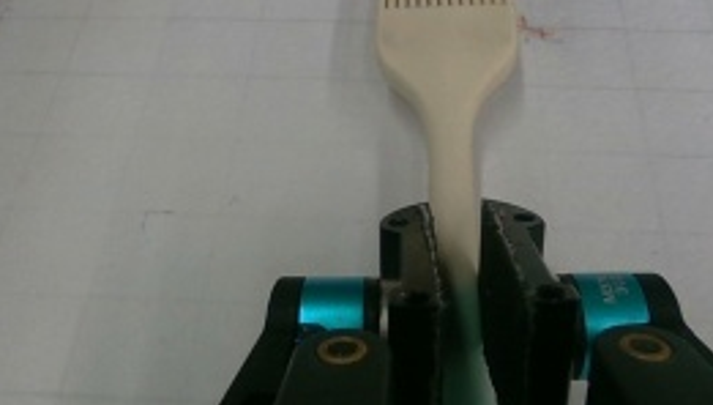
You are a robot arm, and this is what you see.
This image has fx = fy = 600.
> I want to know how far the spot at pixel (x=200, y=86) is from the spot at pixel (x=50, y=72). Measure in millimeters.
39 millimetres
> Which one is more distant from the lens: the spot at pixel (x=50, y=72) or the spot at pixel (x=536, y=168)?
the spot at pixel (x=50, y=72)
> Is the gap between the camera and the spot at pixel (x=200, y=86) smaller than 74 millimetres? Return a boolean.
false
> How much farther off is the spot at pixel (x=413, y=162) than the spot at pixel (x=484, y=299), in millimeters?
42 millimetres
